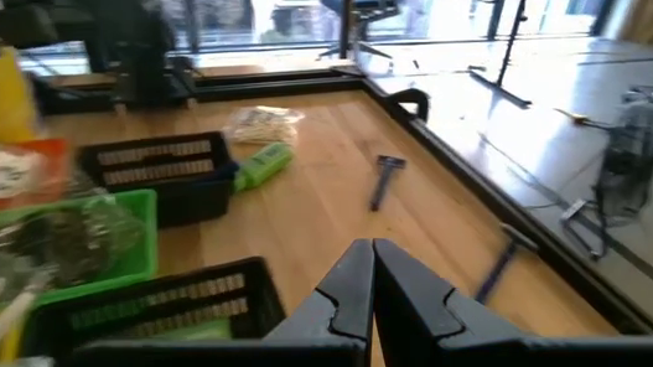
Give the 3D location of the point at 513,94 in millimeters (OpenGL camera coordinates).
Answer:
(1472, 697, -3087)

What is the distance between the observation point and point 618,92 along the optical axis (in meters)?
3.226

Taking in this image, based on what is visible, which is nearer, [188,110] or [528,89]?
[188,110]

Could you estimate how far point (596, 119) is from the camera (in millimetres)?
2763

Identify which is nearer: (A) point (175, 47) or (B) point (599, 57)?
(A) point (175, 47)

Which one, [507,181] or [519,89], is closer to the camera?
[507,181]

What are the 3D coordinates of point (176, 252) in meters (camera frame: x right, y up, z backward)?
(-0.144, -0.066, -0.388)

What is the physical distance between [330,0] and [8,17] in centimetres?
309.4

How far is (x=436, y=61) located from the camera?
12.003 feet

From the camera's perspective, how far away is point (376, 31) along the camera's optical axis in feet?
12.010

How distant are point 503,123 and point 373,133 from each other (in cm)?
241.6

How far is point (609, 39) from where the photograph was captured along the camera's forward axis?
4.493 m

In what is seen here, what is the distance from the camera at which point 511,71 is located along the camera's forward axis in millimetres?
3567

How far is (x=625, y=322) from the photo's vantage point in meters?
0.323

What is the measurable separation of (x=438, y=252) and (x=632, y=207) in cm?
176.8

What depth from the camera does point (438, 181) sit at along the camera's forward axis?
0.510 meters

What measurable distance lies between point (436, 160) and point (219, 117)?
34.1cm

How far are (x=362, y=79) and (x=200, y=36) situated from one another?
10.408 feet

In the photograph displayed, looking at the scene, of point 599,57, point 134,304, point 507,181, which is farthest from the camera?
point 599,57

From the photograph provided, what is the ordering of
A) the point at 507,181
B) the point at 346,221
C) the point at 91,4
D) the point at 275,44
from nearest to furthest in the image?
the point at 346,221
the point at 91,4
the point at 507,181
the point at 275,44

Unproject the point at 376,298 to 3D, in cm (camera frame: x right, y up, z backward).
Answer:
(1.1, -2.5, -8.7)

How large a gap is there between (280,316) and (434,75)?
11.573 feet

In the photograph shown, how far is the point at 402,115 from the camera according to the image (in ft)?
2.117
